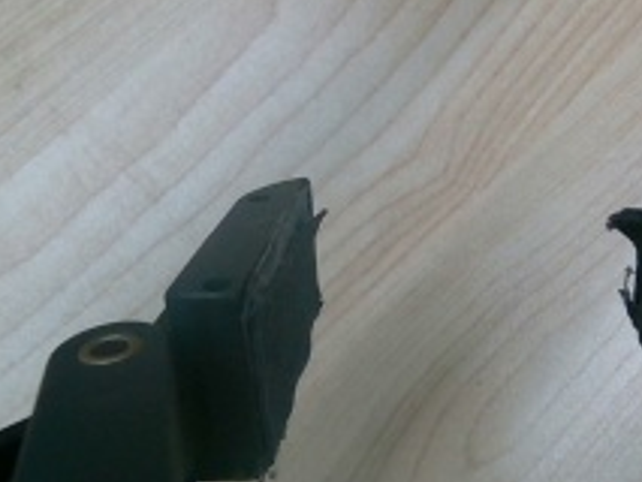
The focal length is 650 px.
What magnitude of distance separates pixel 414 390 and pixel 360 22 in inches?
3.86

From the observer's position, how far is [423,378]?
158mm

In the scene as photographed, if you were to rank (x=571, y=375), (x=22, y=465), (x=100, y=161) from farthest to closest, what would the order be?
(x=100, y=161) → (x=571, y=375) → (x=22, y=465)

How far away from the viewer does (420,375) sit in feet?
0.517

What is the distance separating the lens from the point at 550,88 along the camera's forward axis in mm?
167

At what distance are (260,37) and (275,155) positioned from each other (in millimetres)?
33

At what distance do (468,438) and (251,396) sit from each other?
0.090m

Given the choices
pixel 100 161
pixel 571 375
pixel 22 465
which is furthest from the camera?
pixel 100 161

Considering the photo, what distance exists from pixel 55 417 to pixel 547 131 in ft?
0.450

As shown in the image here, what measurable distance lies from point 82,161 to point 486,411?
119 mm

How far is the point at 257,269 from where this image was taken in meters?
0.084

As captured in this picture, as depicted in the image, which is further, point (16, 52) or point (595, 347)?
point (16, 52)

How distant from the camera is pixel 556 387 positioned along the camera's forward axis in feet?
0.503

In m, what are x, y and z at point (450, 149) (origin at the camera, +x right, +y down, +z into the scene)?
(0.034, -0.024, 0.167)

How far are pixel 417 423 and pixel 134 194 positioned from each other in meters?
0.091

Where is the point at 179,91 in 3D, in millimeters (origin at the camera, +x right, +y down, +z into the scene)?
(-36, -39, 178)

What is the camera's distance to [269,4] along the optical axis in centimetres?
18.0

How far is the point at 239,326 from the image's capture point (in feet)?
0.257

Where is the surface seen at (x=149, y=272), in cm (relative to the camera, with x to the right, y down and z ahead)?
(-4.1, 0.8, 17.0)

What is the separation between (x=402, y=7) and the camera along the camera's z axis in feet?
0.578

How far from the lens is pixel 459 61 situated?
0.172 metres

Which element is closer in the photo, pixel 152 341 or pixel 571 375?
pixel 152 341

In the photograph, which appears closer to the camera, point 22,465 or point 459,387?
point 22,465
